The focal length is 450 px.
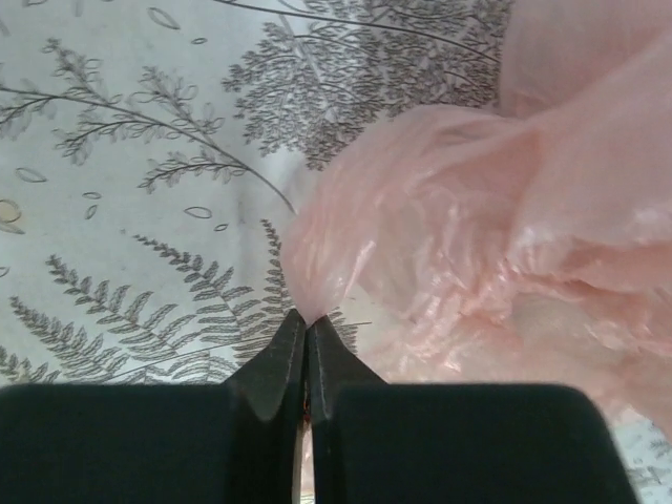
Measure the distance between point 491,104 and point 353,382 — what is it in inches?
4.91

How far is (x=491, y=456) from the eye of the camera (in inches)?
1.23

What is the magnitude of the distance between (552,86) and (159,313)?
162 millimetres

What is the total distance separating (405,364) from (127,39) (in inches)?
5.94

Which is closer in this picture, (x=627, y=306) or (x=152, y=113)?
(x=152, y=113)

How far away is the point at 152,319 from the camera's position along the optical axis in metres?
0.160

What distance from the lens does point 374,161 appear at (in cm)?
15.8

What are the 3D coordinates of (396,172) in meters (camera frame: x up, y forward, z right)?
(0.028, 0.159, 0.021)

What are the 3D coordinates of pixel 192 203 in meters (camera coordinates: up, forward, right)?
(0.016, 0.149, -0.048)

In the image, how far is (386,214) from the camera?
161 millimetres

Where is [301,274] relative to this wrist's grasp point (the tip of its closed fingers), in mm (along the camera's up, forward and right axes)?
(12, 17, -4)

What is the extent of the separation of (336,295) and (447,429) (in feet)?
0.439

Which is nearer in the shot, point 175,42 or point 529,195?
point 175,42

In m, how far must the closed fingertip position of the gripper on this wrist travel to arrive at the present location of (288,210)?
0.038

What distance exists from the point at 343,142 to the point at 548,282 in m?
0.093

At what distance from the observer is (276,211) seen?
0.158 metres

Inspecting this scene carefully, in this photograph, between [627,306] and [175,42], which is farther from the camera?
[627,306]

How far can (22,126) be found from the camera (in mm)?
128

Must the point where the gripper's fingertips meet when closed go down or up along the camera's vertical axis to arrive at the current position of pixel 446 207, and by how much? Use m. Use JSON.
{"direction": "up", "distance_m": 0.036}

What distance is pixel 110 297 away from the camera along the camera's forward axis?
153 millimetres

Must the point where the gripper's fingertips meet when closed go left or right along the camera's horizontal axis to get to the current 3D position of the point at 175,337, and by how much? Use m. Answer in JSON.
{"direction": "left", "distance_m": 0.051}

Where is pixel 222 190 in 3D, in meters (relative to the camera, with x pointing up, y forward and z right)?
(0.021, 0.151, -0.038)

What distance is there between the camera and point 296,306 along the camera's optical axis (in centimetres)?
17.2

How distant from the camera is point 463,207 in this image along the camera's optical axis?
0.162 m

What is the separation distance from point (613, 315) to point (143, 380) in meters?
0.183
